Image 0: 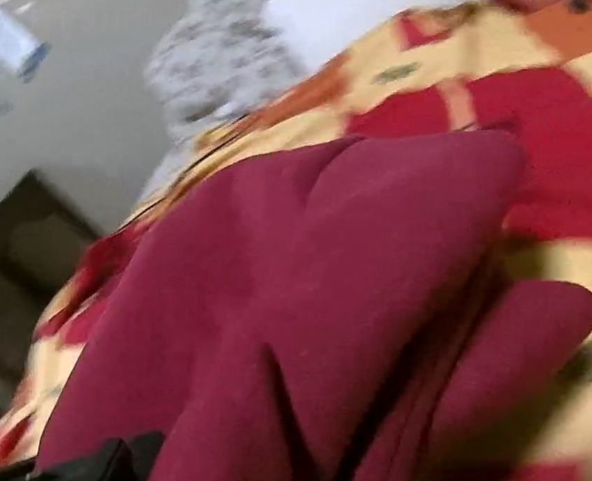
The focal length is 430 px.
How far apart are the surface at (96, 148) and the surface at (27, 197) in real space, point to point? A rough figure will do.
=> 0.4 meters
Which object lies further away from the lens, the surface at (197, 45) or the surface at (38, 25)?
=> the surface at (38, 25)
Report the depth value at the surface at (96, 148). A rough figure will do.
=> 1.6 meters
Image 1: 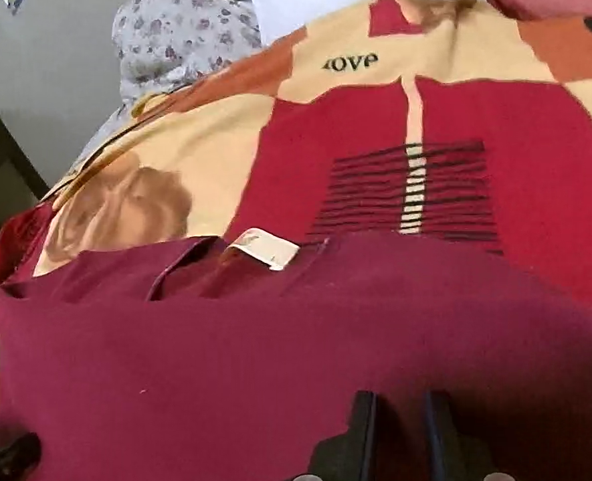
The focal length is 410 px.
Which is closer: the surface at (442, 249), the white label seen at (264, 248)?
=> the surface at (442, 249)
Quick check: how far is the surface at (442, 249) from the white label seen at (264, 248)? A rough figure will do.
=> 0.1 meters
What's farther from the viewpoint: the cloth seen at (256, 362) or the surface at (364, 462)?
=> the cloth seen at (256, 362)
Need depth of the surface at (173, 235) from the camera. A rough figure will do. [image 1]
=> 0.3 meters
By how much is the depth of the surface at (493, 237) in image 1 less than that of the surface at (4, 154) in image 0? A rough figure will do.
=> 1.4 meters
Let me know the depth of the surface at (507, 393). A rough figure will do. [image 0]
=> 0.1 meters
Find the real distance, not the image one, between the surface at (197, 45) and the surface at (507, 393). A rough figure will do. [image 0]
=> 1.0 meters
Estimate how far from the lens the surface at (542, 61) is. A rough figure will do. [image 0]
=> 0.4 meters
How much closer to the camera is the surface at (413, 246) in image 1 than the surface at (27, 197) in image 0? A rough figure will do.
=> 1.5 meters
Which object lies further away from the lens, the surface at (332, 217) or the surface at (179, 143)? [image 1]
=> the surface at (179, 143)
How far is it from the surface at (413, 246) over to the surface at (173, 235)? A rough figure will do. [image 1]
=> 0.2 meters
